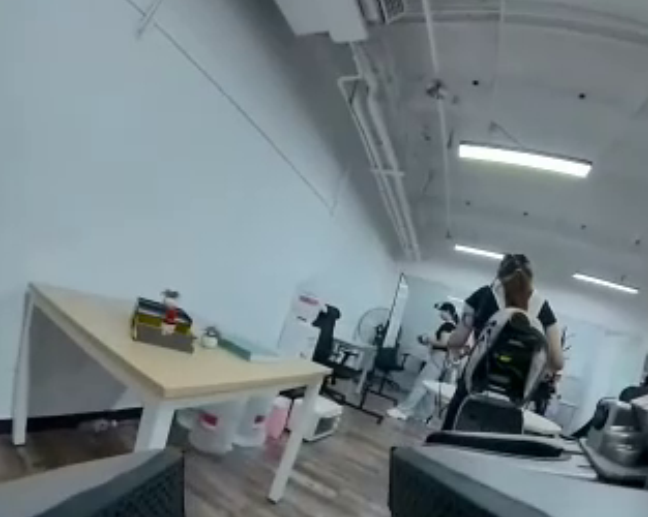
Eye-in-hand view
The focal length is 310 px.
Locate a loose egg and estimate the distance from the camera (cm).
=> loose egg not found
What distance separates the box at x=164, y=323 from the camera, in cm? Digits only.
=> 92
